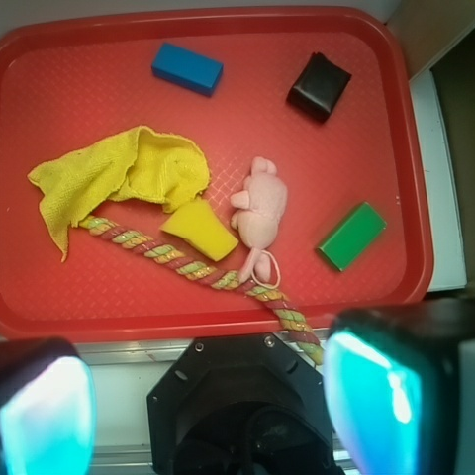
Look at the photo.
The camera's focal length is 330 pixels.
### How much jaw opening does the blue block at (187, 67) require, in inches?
1.3 inches

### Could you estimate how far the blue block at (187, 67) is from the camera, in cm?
29.2 centimeters

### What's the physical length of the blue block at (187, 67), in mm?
61 millimeters

